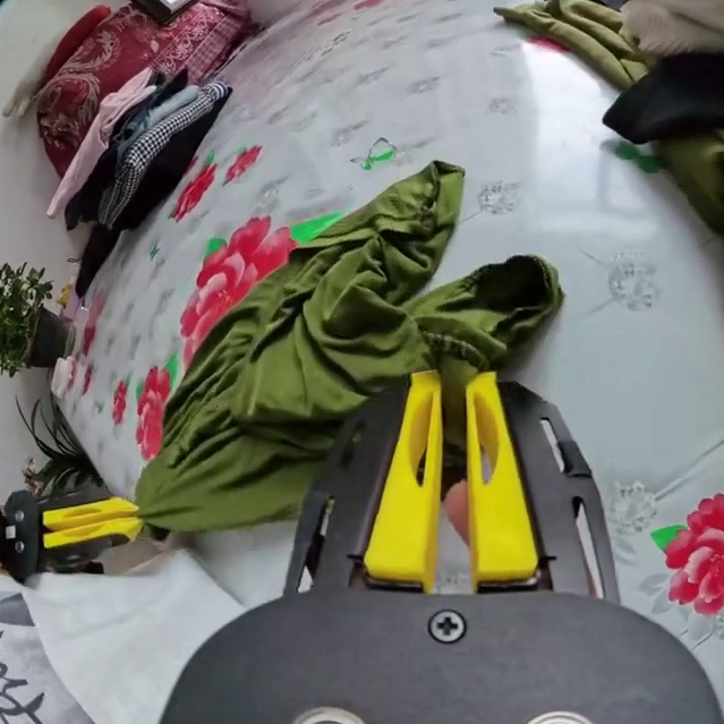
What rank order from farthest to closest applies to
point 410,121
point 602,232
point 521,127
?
point 410,121 > point 521,127 > point 602,232

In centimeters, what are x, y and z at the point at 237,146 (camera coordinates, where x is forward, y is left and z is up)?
(52.7, 25.8, 40.5)

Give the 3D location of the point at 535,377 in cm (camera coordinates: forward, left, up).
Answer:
(17.5, -10.5, -0.9)

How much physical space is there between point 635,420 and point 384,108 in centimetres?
42.4

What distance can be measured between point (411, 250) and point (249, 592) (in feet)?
1.09

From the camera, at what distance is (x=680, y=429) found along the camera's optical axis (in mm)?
120

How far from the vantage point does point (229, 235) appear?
41.1 centimetres

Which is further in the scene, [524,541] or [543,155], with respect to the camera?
[543,155]

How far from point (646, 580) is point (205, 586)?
390 mm

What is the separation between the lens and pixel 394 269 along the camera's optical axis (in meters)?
0.23

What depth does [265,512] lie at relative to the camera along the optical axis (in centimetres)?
23.5

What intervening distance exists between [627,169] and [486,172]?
0.390 feet

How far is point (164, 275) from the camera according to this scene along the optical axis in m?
0.51

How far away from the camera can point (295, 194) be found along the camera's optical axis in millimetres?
356

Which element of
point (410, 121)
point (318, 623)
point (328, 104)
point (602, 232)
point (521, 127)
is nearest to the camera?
point (318, 623)

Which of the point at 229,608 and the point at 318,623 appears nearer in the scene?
the point at 318,623

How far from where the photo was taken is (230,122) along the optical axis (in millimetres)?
622

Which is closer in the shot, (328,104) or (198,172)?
(328,104)

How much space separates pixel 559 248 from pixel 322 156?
306 millimetres

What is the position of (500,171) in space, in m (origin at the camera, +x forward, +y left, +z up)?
(0.224, -0.107, 0.162)

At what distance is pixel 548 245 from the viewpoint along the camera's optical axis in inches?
7.46

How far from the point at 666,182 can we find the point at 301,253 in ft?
1.03

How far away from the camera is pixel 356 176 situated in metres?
0.31
